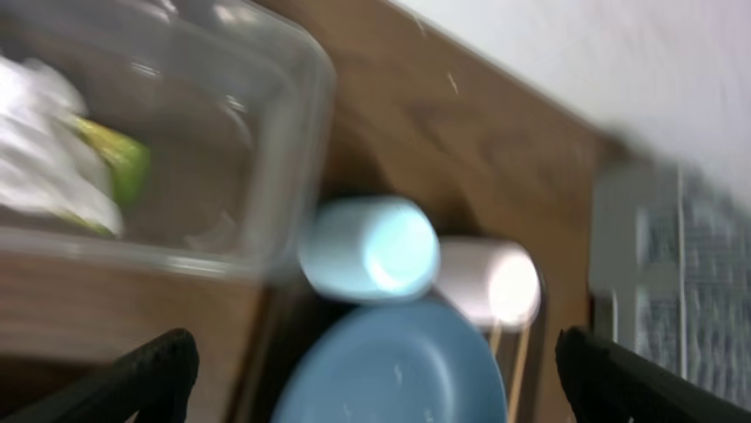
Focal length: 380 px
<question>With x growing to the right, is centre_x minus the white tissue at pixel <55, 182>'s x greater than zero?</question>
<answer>Yes.</answer>
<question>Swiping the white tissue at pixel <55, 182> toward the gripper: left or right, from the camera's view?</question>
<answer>Right.</answer>
